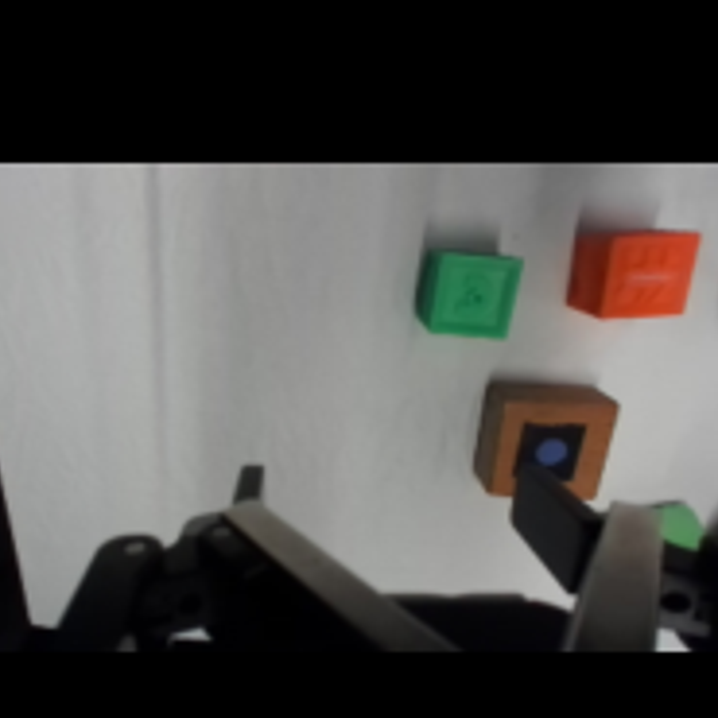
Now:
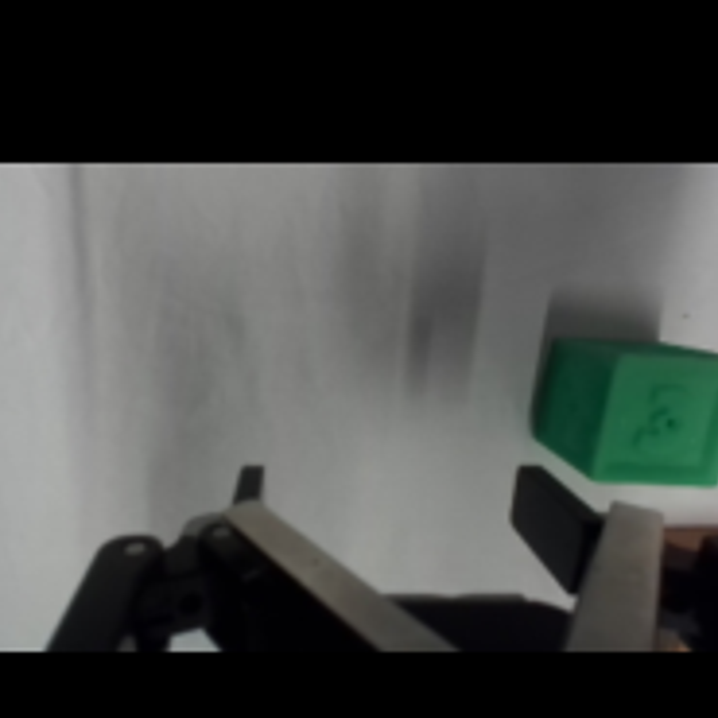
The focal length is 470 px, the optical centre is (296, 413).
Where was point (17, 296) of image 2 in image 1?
[91, 212]
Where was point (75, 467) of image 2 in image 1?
[124, 325]
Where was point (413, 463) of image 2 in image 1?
[337, 332]
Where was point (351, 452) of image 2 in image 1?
[297, 322]
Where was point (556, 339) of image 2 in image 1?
[429, 251]
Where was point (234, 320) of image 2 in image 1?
[224, 231]
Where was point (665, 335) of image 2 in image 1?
[502, 251]
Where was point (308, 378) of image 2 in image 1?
[270, 271]
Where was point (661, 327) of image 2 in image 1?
[499, 245]
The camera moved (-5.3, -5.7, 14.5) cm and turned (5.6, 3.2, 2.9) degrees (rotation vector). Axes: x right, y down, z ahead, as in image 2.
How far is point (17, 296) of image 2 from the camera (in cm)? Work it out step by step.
Same point in image 1: (91, 212)
Lens distortion: small
Without the rotation = (91, 212) rotated by (-5.6, -3.2, -2.9) degrees = (58, 271)
Parallax in x = 58 - 17 = 41 px
Pixels from centre = 58 - 296 = -238 px
Depth = (focal length · move right - pixels from centre · move ahead) / parallax = (470 · (-5.3) - (-238) · 14.5) / 41 = (-2491 - (-3451)) / 41 = 960 / 41 = 23.4 cm
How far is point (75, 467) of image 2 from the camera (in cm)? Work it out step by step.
Same point in image 1: (124, 325)
Lens distortion: small
Without the rotation = (124, 325) rotated by (-5.6, -3.2, -2.9) degrees = (93, 380)
Parallax in y = 380 - 467 = -87 px
Pixels from centre = 380 - 413 = -33 px
Depth = (focal length · move down - pixels from centre · move ahead) / parallax = (470 · (-5.7) - (-33) · 14.5) / (-87) = (-2679 - (-478.5)) / (-87) = -2200.5 / (-87) = 25.3 cm
